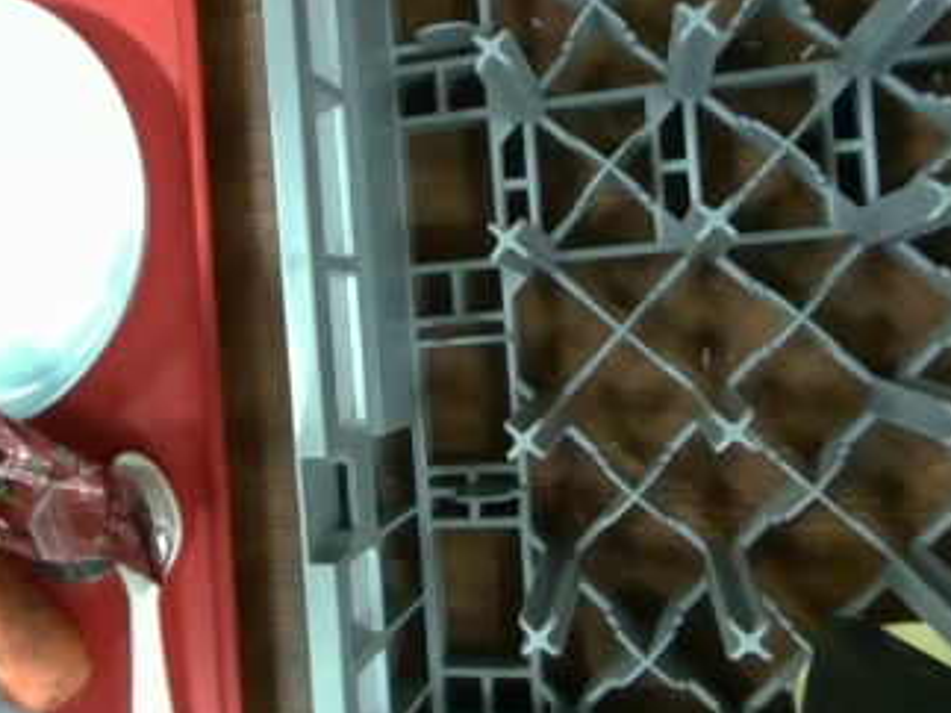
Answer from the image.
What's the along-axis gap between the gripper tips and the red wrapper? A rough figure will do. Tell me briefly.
Roughly 0.22m ahead of the tips.
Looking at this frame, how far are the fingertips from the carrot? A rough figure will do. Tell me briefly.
Close to 0.32m.
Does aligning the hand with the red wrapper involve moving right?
no
